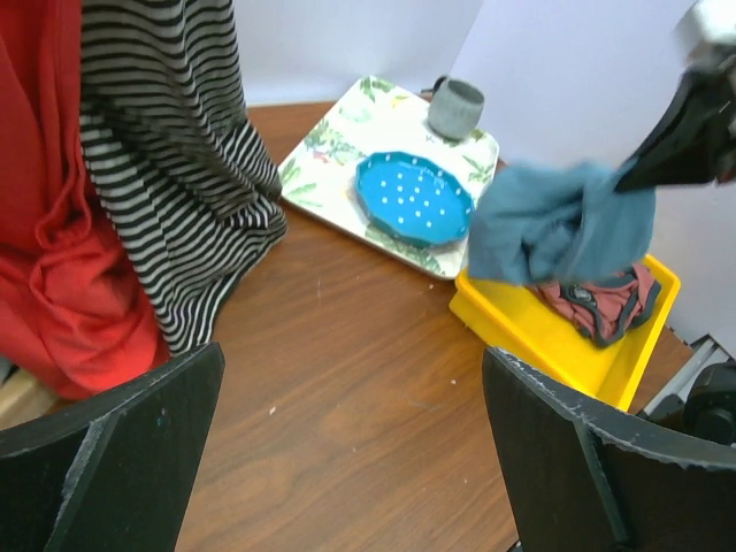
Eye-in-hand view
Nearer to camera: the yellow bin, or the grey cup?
Looks like the yellow bin.
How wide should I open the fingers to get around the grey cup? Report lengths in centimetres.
Probably around 9.4 centimetres.
